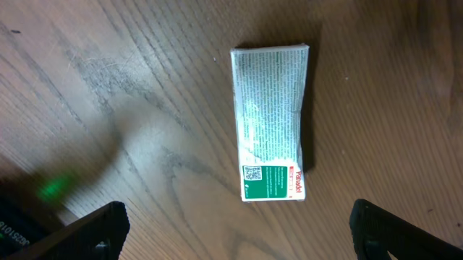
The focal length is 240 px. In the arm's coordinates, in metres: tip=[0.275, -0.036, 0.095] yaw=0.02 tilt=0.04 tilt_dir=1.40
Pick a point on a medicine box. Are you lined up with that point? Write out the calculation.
Medicine box: at (271, 123)
Going straight down, the gripper lands at: (231, 118)
Gap right in the image ≈ 0.027 m
Gap up in the image ≈ 0.008 m (as if seen from straight overhead; perspective puts the point's pixel below the landing spot)
Image right, in the arm's axes = (cos(yaw), sin(yaw)) = (cos(0.02), sin(0.02)) = (1.000, 0.020)
Image up, in the arm's axes = (-sin(yaw), cos(yaw)) = (-0.020, 1.000)
Move = gap right · image right + gap up · image up = 0.027 · (1.000, 0.020) + 0.008 · (-0.020, 1.000) = (0.027, 0.009) m
New position = tip + move = (0.275, -0.036) + (0.027, 0.009) = (0.302, -0.027) m
Distance to move = √(0.027² + 0.009²) = 0.028 m
Lined up (within 0.02 m)? 0.028 ≥ 0.02, so no
